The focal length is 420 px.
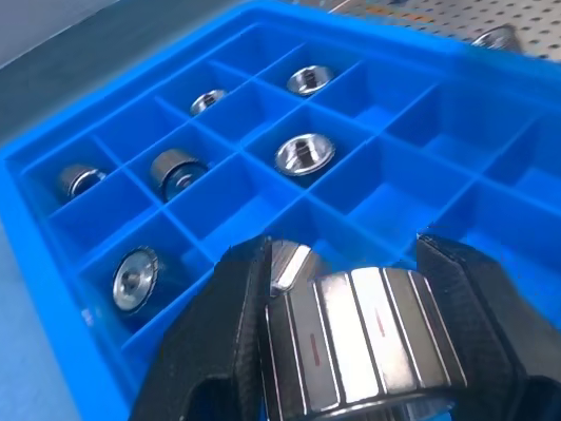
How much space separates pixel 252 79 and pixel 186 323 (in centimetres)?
24.0

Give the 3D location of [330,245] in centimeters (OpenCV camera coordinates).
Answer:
(2.5, 1.8, 20.9)

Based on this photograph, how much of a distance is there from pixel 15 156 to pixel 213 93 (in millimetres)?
135

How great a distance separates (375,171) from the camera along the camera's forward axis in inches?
8.85

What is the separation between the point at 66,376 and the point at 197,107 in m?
0.203

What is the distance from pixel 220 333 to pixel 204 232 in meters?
0.176

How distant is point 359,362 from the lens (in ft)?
0.219

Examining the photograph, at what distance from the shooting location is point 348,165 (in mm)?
210

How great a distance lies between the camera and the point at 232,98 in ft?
0.922

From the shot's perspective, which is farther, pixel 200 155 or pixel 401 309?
pixel 200 155

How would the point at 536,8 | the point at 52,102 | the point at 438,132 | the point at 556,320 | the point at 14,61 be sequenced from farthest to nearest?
1. the point at 14,61
2. the point at 52,102
3. the point at 536,8
4. the point at 438,132
5. the point at 556,320

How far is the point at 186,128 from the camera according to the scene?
0.887ft

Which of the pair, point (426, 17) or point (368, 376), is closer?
point (368, 376)

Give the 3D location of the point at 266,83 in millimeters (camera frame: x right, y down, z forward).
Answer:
(-10, -85, 278)

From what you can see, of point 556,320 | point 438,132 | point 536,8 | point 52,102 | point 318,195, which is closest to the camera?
point 556,320

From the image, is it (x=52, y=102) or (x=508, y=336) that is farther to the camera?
(x=52, y=102)

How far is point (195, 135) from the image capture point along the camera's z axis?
0.901 feet

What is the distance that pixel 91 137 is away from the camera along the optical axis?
28.8cm

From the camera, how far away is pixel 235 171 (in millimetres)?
239

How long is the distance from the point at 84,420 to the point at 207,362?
10.1 cm

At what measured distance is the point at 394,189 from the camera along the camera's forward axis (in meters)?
0.227

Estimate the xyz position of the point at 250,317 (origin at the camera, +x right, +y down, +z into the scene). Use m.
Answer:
(-0.005, 0.019, 0.074)

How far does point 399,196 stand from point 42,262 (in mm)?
178
